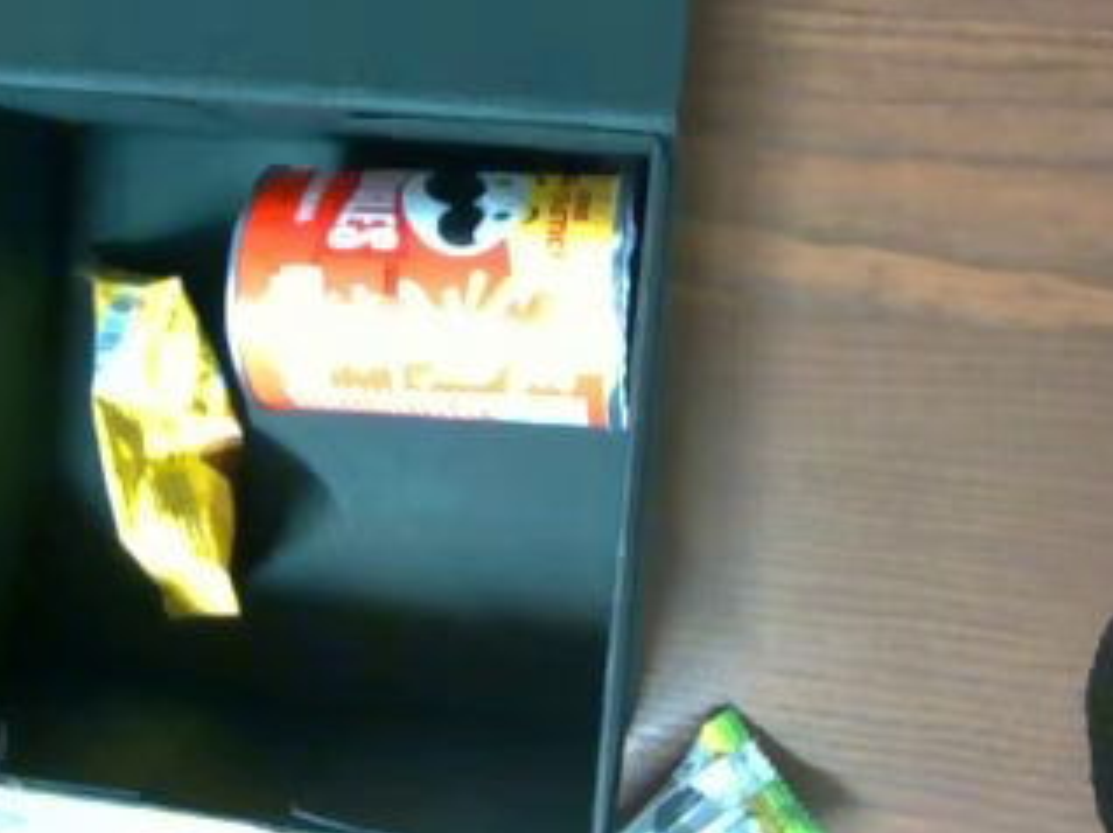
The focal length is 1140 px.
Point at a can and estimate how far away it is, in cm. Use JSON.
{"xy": [428, 278], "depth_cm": 28.1}
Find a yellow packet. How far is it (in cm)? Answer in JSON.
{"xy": [169, 428], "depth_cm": 33.6}
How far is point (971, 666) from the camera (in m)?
0.333
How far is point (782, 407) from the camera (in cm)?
33.8
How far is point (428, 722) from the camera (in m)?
0.353
